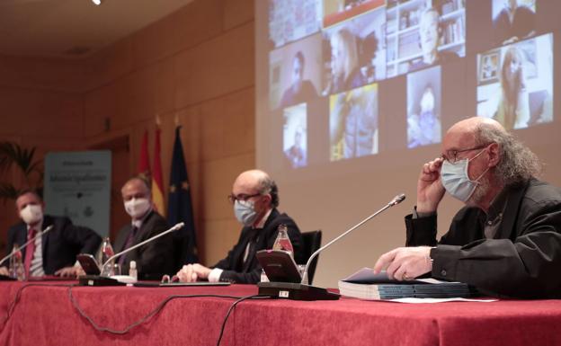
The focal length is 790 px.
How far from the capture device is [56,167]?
8.15 m

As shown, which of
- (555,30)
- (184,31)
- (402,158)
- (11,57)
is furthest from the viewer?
(11,57)

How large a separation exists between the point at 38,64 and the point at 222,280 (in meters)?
6.48

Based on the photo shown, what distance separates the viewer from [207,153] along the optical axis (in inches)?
281

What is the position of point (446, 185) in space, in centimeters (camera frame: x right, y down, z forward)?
(56, 4, 266)

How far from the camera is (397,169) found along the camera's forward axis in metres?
4.62

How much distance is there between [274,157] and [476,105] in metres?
1.98

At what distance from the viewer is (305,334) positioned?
5.53 ft

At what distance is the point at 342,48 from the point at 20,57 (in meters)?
5.23

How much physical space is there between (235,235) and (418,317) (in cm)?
536

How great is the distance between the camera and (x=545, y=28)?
12.2 ft

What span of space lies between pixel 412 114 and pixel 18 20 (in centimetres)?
478

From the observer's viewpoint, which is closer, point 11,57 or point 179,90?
point 179,90

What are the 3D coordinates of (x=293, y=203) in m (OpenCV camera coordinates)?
(0.09, 0.22, 5.60)

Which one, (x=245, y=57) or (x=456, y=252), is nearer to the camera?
(x=456, y=252)

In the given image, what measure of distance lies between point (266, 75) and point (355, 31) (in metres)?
1.15

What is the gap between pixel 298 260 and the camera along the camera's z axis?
378cm

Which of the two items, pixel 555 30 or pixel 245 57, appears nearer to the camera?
pixel 555 30

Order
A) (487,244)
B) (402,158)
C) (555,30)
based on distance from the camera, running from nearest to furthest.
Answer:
(487,244) < (555,30) < (402,158)

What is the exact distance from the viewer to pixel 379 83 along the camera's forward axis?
4.73 m

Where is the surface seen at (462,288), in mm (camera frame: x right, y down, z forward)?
(474, 300, 2057)

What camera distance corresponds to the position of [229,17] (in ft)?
22.3

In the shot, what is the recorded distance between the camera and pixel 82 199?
8102 mm
